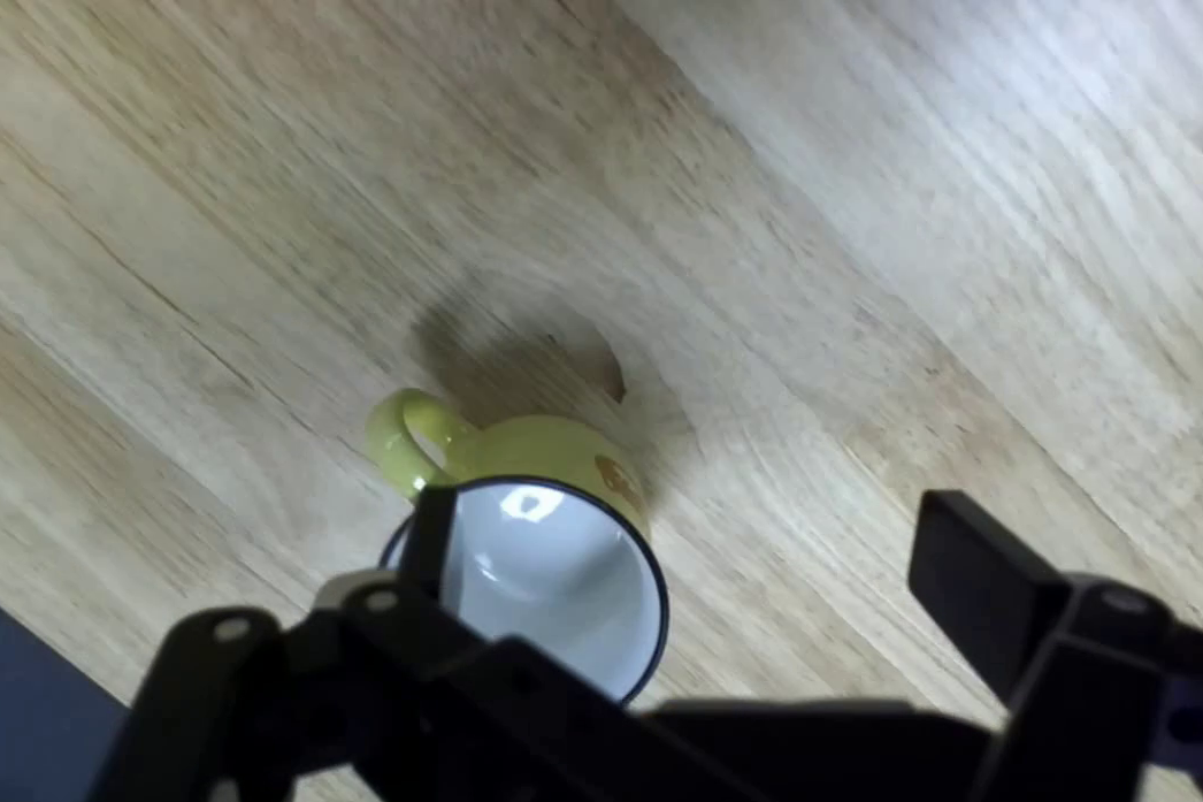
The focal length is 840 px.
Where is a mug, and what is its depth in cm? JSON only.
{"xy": [548, 447], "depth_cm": 28.8}
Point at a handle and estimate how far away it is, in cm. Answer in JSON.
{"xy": [410, 412], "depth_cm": 29.2}
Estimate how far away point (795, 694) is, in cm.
36.5
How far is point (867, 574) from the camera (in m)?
0.345
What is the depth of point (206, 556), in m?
0.374
